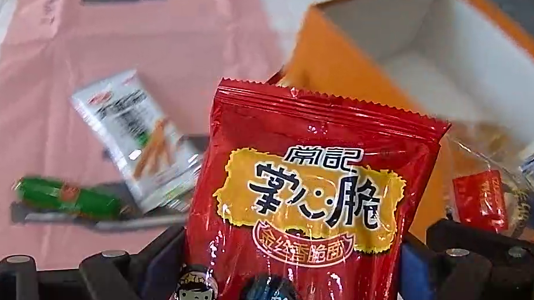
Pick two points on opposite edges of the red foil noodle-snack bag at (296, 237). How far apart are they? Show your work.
Physical span ≈ 6.5 cm
Edges: (189, 215), (398, 259)
Span in pixels = sqrt((398 - 189)^2 + (259 - 215)^2) = 214 px
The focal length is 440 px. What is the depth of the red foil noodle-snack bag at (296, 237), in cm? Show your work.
Depth = focal length * physical span / span in pixels = 440 * 6.5 / 214 = 13.4 cm
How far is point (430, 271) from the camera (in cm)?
10.2
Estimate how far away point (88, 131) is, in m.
0.337
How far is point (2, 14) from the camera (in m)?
0.394
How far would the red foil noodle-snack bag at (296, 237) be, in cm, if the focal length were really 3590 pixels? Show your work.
Depth = focal length * physical span / span in pixels = 3590 * 6.5 / 214 = 109.0 cm
